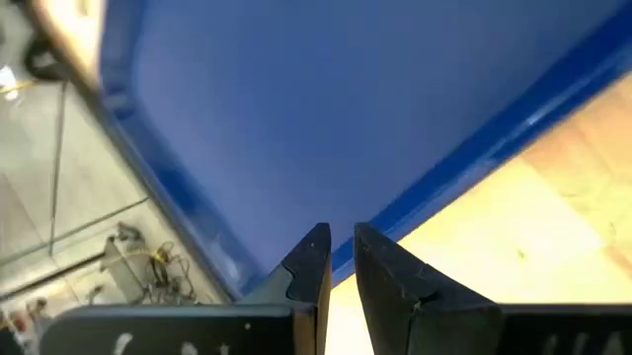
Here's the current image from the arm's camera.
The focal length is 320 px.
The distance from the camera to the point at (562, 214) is 16.2 cm.
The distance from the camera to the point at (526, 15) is 14.4 cm.
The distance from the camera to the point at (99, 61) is 36.5 cm.
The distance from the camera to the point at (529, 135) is 15.5 cm.
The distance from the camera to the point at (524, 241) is 17.4 cm.
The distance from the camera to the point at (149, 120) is 34.6 cm.
